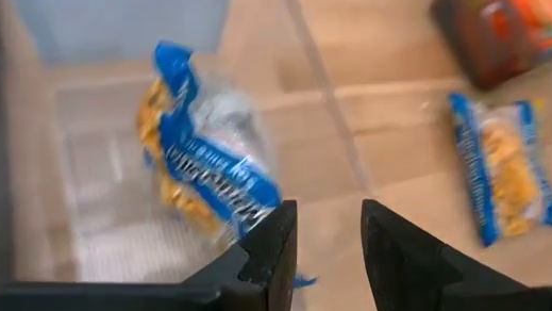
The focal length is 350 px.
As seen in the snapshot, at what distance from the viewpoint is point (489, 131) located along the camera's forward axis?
290 mm

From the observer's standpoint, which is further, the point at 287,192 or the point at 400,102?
the point at 400,102

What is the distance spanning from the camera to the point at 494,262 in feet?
0.94

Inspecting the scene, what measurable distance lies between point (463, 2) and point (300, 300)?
0.33 meters

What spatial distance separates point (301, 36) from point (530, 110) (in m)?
0.23

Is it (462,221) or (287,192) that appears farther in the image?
(462,221)

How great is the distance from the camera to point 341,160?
0.913 feet

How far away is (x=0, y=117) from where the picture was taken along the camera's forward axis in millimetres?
216

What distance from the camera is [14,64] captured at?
0.755 ft

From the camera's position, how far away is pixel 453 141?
32.3cm

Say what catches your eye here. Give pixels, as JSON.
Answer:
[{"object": "blue-and-yellow packet", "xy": [199, 165]}]

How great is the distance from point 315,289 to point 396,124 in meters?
0.16

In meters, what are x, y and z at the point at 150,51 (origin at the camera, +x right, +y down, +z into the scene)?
(-0.093, -0.077, 0.261)

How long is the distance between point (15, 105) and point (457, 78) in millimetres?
385

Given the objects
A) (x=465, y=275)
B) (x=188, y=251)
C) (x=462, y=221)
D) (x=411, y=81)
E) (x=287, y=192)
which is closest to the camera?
(x=465, y=275)

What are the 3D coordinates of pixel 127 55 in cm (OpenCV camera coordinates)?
(-10.8, -7.2, 25.4)

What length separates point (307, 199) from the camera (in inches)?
10.15

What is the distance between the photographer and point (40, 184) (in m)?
0.21
